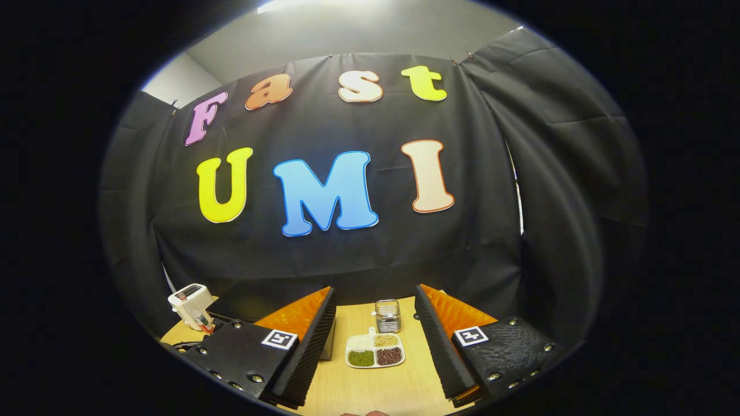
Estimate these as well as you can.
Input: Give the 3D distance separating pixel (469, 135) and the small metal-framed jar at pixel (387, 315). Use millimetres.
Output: 821
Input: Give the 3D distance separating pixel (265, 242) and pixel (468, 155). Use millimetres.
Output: 869
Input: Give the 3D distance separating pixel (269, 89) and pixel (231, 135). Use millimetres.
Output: 291
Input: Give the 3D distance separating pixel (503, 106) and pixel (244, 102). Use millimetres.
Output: 1167
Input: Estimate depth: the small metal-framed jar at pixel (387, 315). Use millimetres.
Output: 481
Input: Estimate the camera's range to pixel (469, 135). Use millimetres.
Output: 630
